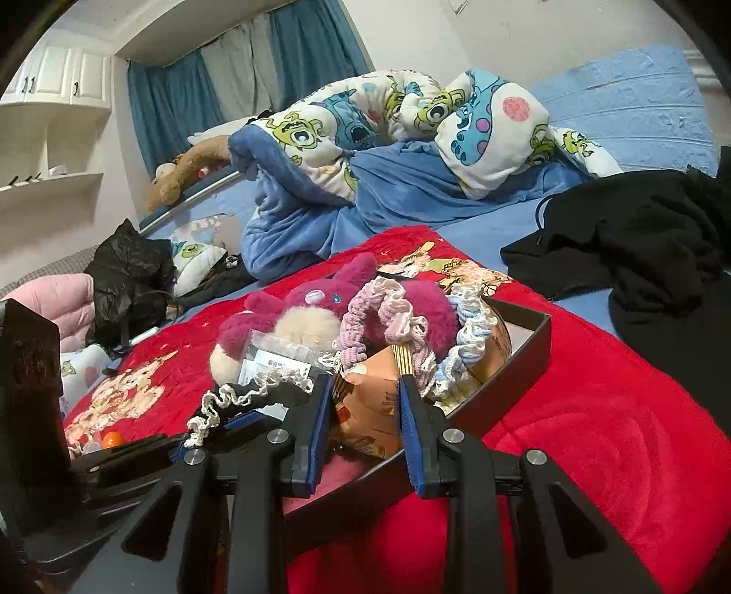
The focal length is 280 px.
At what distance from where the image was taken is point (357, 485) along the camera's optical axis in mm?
99

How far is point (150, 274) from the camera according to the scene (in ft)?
3.111

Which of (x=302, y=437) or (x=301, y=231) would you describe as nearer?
(x=302, y=437)

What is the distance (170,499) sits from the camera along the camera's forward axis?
4.8cm

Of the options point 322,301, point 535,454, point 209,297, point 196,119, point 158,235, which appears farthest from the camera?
point 196,119

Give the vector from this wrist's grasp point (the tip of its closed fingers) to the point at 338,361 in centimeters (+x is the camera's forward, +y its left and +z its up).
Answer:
(3.0, 1.6, 0.7)

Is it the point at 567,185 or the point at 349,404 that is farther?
the point at 567,185

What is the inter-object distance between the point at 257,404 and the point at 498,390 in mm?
117

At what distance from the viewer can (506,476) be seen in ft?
0.202

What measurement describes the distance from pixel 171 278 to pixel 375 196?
0.945 m

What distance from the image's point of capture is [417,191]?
0.728m

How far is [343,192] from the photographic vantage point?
76.5 centimetres

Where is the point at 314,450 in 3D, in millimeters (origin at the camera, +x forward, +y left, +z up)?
(75, 15, -41)

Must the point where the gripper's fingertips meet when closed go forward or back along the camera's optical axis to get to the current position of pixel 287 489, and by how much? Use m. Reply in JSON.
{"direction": "back", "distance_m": 0.065}

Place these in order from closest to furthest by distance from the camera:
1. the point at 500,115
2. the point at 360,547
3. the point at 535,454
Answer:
the point at 535,454
the point at 360,547
the point at 500,115

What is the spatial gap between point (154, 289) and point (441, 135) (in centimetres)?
119.3

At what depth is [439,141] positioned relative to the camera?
690mm

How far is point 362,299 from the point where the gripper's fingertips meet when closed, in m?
0.052

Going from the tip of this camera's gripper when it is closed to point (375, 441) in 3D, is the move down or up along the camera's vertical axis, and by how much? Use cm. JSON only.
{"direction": "down", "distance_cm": 2.2}

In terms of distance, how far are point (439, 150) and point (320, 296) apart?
0.687 m

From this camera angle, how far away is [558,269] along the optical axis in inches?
10.01

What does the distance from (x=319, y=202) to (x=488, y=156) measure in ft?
1.615

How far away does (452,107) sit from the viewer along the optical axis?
65.6 cm

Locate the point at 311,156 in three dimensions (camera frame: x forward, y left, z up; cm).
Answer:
(69.8, 14.8, 43.2)

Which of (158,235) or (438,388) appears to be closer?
(438,388)

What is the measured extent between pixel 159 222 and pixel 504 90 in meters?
1.602

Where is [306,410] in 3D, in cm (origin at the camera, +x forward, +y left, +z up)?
(9.3, 2.0, -3.5)
